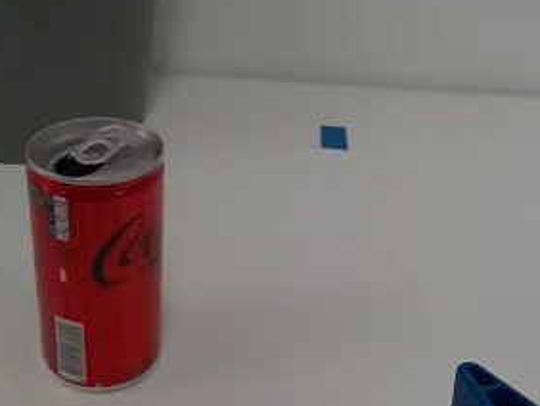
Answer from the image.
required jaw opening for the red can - 5 centimetres.
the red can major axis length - 11 centimetres.
